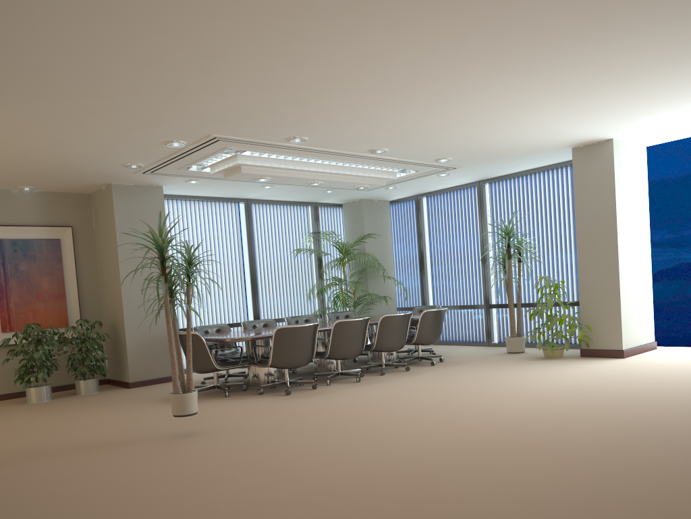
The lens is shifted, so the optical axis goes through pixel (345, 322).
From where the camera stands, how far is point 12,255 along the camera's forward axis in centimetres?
866

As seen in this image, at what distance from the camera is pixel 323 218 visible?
12.3 meters

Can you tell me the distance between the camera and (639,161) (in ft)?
28.6

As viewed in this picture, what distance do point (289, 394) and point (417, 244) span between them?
6.04 metres

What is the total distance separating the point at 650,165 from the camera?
31.0 metres

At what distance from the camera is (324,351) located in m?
8.02

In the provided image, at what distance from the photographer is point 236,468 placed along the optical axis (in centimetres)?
432

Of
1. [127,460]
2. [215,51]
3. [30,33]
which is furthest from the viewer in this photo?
[127,460]

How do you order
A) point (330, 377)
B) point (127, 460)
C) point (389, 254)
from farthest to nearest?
1. point (389, 254)
2. point (330, 377)
3. point (127, 460)

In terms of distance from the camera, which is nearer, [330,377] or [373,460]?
[373,460]

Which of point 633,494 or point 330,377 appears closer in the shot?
point 633,494

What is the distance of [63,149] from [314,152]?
296 cm

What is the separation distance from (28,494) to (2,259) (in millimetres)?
5703

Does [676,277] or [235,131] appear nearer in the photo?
[235,131]

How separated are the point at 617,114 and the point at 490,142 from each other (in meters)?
1.57

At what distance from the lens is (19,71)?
448 centimetres

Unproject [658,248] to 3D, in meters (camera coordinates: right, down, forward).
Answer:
(16.39, -3.90, 31.18)

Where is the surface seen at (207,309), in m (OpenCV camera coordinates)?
(-2.46, -0.24, 10.63)

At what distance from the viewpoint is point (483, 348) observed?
10.8 m

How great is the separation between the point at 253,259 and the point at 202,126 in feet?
16.3

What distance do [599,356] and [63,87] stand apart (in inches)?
293

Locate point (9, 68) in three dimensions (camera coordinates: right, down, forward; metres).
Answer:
(-2.49, -1.88, 4.41)

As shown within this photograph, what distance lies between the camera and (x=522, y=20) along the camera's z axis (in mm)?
4219
